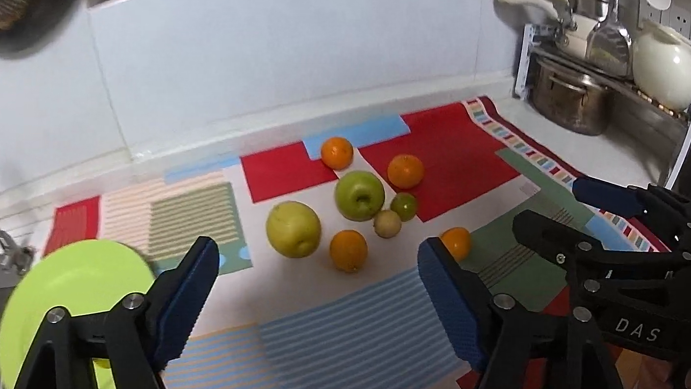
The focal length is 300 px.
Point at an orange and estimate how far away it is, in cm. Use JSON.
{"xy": [347, 246], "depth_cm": 24.0}
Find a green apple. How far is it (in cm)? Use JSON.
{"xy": [358, 191], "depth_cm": 27.9}
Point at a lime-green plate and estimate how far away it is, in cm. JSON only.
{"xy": [86, 277], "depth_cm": 22.8}
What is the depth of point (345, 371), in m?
0.17
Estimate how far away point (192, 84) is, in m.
0.34
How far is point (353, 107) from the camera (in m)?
0.42
